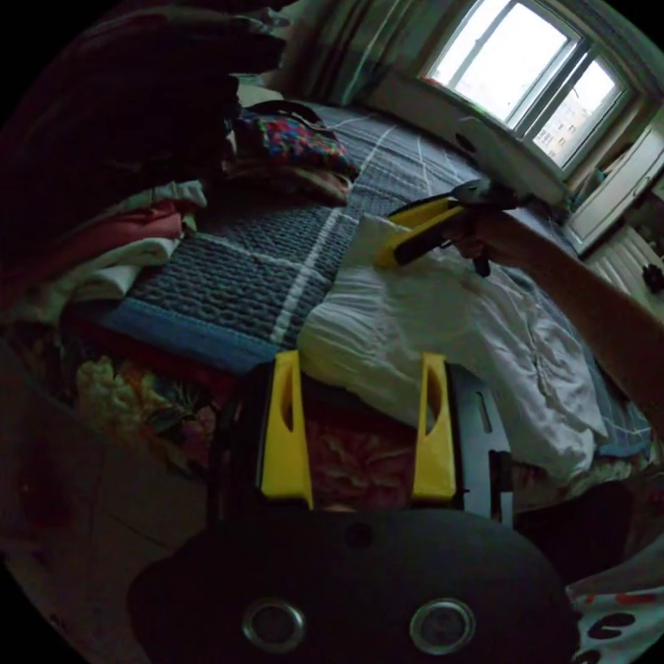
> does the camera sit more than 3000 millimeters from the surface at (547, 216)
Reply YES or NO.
NO
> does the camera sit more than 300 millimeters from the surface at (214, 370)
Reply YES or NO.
NO
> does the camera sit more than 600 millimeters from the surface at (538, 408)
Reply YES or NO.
NO
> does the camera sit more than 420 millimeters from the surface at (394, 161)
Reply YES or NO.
YES
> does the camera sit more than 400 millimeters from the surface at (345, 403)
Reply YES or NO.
NO
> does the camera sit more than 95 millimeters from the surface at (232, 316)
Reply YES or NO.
YES
